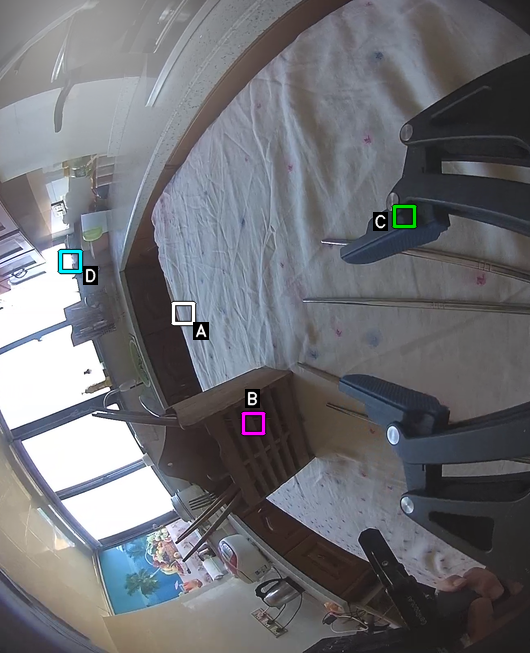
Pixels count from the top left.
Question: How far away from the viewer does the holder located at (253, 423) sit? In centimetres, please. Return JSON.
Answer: {"estimate_cm": 25.5}

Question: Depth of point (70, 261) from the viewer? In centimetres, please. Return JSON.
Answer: {"estimate_cm": 132.5}

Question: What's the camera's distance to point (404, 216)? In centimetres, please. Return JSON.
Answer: {"estimate_cm": 7.0}

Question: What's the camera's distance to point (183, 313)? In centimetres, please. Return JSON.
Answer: {"estimate_cm": 51.1}

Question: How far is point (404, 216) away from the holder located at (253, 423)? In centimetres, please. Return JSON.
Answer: {"estimate_cm": 24.5}

